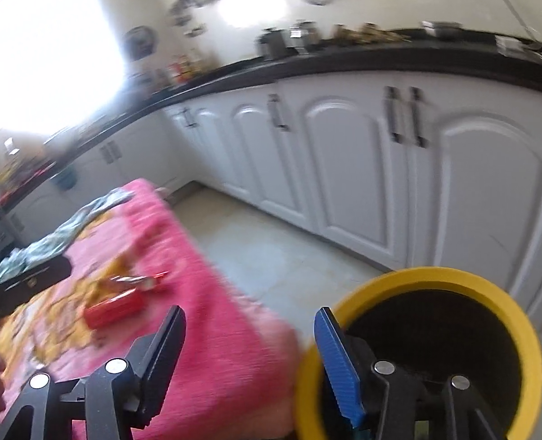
Q: Give an estimate of the distance between the spot at pixel (110, 395) and the spot at pixel (134, 372). I need it in centimetres.
A: 1.6 cm
Q: Does the spot at pixel (134, 372) lie beyond 12 cm of the camera?
(1) No
(2) Yes
A: 1
Q: Now find how far the spot at pixel (277, 202) is from the spot at pixel (145, 315).
(1) 163.6 cm
(2) 93.5 cm
(3) 53.5 cm
(4) 286.1 cm
A: 2
